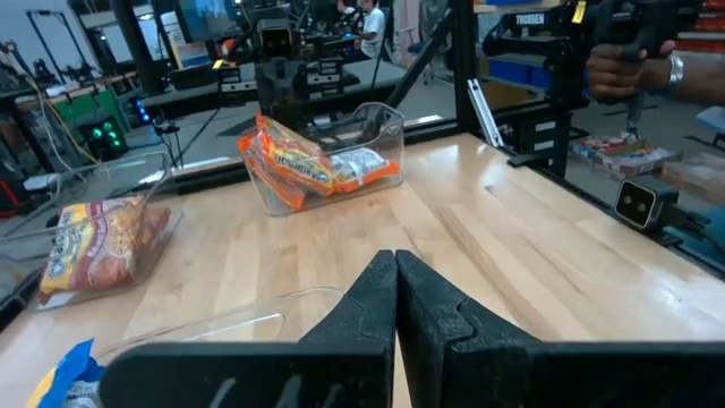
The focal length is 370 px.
how long the packet at (360,166) is, in cm? A rough figure will do. Answer in a sentence. From one end to the other, the packet at (360,166) is roughly 9 cm.
Let's figure out how wide the packet at (360,166) is. I need it in cm. A rough figure will do. Answer in a sentence. The real width of the packet at (360,166) is roughly 6 cm.
What's the camera's distance to the packet at (360,166), in cm? A rough figure will do. Answer in a sentence. In this image, the depth of the packet at (360,166) is roughly 59 cm.
